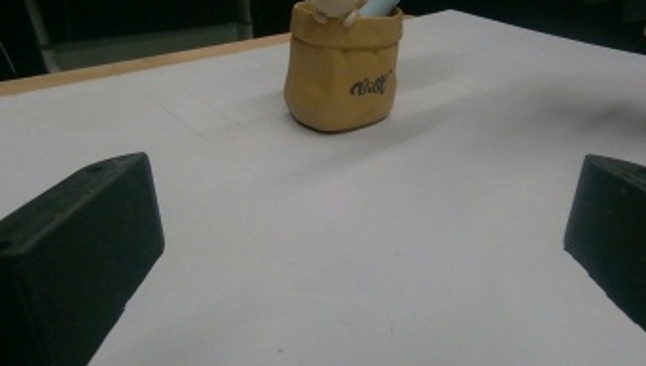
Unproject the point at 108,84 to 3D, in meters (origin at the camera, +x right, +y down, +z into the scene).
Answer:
(-0.182, -0.084, 0.362)

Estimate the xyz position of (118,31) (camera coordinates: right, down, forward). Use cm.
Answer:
(-75.8, -56.3, 157.7)

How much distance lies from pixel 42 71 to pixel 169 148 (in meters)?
1.480

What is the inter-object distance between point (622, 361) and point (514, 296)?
43 mm

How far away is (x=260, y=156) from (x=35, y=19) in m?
1.480

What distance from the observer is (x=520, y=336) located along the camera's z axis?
15.5 cm

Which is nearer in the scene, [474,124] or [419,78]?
[474,124]

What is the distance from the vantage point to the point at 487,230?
209 mm

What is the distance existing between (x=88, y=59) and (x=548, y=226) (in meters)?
1.718

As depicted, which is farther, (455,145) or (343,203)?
(455,145)

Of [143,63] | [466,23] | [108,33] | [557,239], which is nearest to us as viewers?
[557,239]

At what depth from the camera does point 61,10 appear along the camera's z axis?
143.7cm

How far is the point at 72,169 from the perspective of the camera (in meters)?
0.247

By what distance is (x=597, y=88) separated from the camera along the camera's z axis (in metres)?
0.395

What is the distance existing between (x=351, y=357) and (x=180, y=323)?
66 mm

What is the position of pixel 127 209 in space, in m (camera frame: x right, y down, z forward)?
(-0.035, 0.005, 0.076)

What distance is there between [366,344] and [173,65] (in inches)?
13.77

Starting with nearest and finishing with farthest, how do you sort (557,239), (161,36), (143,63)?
1. (557,239)
2. (143,63)
3. (161,36)

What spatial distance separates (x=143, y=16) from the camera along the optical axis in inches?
63.20

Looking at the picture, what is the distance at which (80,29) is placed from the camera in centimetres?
149.4

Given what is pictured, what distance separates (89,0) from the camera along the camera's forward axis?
58.35 inches

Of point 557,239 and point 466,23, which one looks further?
point 466,23

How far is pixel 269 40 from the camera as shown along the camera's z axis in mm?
515
